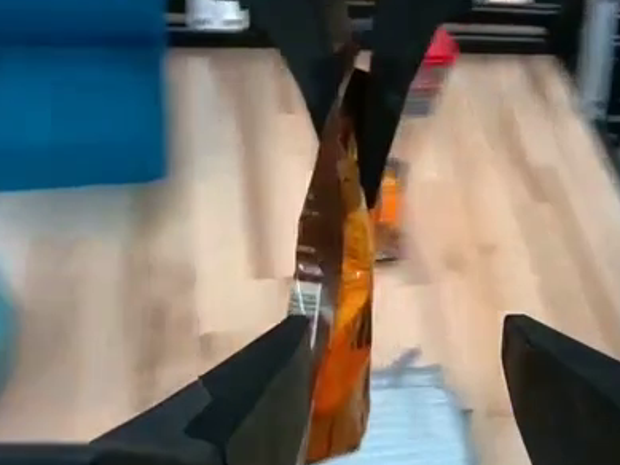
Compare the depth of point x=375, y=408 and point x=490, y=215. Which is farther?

It's point x=490, y=215.

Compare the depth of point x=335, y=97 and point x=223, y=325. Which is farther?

It's point x=223, y=325.

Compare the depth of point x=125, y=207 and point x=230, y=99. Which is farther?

It's point x=230, y=99.

